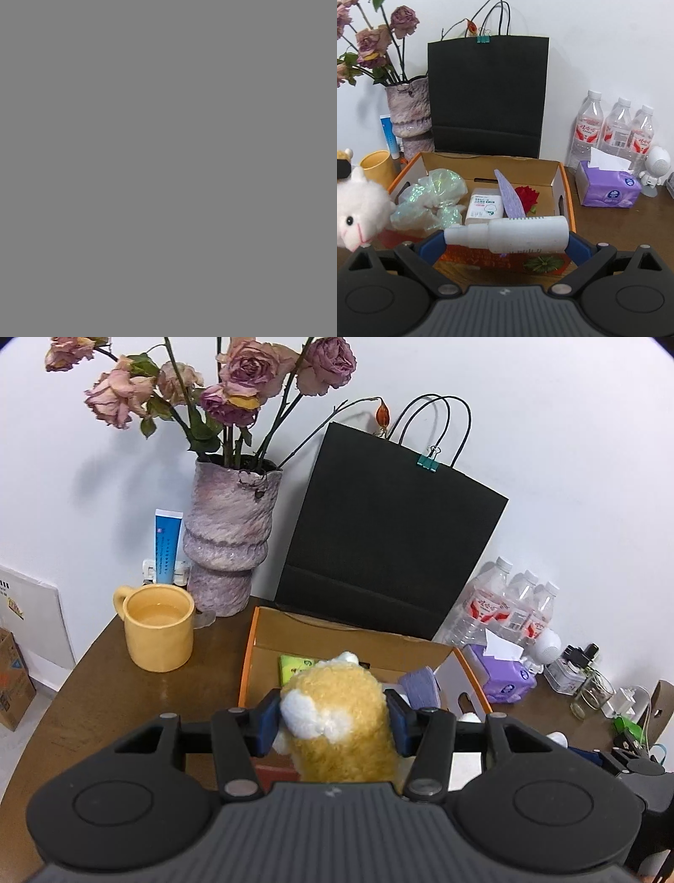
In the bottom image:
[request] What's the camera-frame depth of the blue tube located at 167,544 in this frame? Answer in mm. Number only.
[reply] 426
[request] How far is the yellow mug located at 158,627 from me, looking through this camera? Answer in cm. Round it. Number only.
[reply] 32
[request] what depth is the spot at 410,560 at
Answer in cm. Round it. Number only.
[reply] 41
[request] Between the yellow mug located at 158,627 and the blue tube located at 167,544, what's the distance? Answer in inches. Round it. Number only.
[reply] 7
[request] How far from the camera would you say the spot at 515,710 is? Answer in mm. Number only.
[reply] 526
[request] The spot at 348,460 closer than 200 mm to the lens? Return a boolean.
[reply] false
